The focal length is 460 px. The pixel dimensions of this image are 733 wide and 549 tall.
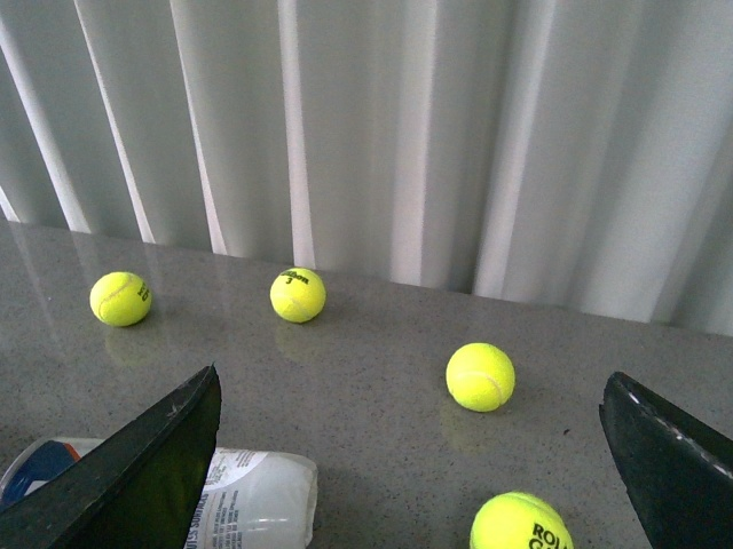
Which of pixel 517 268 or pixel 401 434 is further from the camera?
pixel 517 268

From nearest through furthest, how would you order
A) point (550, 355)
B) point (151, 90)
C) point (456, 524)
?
point (456, 524) → point (550, 355) → point (151, 90)

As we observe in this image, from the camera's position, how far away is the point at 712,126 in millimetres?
478

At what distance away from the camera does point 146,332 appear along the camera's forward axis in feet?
1.846

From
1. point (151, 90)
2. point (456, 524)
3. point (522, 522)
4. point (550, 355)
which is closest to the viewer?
point (522, 522)

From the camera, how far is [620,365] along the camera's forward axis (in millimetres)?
532

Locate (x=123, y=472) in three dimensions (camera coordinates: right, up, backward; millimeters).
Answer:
(-37, -29, -68)

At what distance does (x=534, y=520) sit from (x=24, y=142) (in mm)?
890

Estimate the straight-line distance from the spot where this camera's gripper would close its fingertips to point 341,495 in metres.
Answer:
0.322

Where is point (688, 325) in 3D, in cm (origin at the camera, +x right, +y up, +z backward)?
(45.5, -6.4, -63.8)

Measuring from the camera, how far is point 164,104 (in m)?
0.642

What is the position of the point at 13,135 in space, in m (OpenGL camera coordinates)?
(-0.577, 0.236, -0.736)

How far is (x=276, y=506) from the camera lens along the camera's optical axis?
11.80 inches

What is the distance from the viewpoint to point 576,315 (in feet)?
2.042

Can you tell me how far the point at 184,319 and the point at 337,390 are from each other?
235 mm

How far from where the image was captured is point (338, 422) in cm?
44.7

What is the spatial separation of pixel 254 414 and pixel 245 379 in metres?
0.054

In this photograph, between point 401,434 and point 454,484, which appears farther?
point 401,434

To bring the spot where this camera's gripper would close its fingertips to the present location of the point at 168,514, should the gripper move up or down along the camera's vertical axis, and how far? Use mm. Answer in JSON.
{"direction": "down", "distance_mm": 19}

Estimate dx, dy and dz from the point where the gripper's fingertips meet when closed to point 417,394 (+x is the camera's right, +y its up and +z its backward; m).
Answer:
(0.045, -0.098, -0.382)

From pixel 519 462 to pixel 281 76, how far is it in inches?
20.57

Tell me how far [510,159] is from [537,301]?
0.749 feet

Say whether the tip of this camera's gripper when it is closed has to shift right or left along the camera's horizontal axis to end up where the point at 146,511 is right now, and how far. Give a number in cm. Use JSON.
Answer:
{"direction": "left", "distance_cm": 4.4}

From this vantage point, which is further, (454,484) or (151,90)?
(151,90)

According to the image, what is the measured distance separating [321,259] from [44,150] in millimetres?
461

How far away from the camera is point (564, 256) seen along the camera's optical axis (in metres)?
0.640

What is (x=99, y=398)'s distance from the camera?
46.7 centimetres
